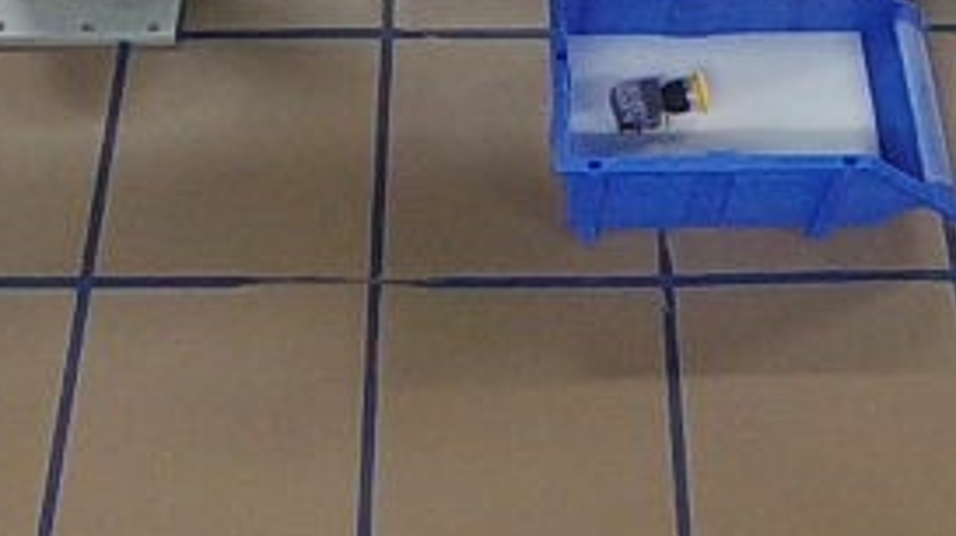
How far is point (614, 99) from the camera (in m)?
1.096
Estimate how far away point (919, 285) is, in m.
1.056
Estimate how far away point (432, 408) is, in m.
1.011
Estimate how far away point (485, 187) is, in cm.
110.7
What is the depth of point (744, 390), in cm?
101.3
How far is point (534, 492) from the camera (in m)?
0.978
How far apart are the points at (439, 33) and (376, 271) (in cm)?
23.9
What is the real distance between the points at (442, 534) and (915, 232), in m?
0.458
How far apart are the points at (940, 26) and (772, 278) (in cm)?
30.4
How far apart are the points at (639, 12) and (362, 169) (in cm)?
27.4
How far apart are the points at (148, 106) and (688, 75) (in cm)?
47.5
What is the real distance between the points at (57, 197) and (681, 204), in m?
0.528
